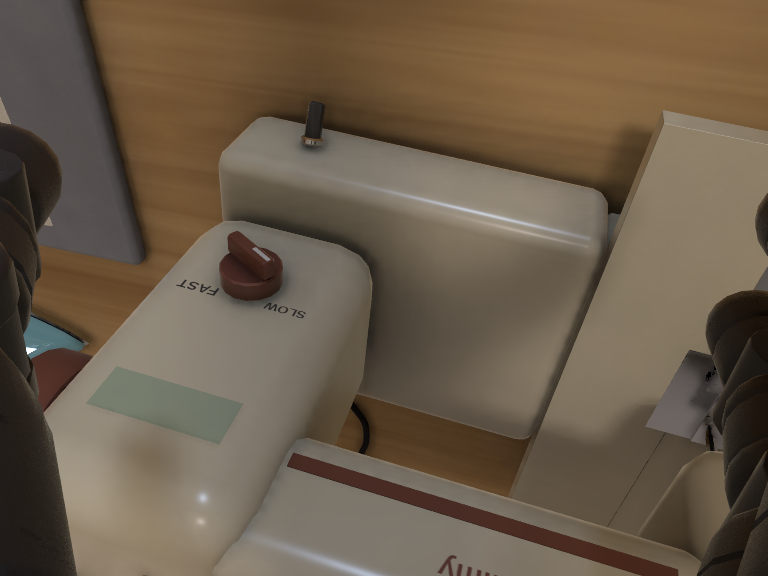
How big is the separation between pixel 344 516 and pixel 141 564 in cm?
8.1

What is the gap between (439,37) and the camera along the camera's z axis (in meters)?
0.365

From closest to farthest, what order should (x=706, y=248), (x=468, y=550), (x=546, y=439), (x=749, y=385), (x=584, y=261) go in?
(x=749, y=385) → (x=468, y=550) → (x=706, y=248) → (x=584, y=261) → (x=546, y=439)

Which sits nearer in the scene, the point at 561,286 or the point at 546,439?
the point at 561,286

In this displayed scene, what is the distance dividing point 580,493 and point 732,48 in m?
0.306

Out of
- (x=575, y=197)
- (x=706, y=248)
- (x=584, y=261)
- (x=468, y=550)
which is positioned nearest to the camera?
(x=468, y=550)

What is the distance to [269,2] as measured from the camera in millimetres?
380

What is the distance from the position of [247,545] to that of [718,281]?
0.261 metres

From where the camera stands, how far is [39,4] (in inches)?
15.92

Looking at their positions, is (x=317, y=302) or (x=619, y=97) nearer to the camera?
(x=317, y=302)

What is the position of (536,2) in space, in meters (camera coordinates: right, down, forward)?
(0.080, -0.151, 0.340)

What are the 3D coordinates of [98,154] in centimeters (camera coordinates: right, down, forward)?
(-20.7, -9.7, 46.7)

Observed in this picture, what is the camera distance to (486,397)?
43.2 cm

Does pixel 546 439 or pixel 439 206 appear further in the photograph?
pixel 546 439

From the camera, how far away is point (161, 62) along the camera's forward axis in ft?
1.392

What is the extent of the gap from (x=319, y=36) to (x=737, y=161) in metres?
0.238

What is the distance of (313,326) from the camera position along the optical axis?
317mm

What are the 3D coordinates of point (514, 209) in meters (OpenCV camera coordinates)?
(0.072, -0.043, 0.355)

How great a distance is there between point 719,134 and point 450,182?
0.455 feet

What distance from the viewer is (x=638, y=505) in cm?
45.7

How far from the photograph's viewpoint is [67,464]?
0.248 meters

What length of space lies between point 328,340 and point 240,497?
0.094 m

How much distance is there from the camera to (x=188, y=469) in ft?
0.812
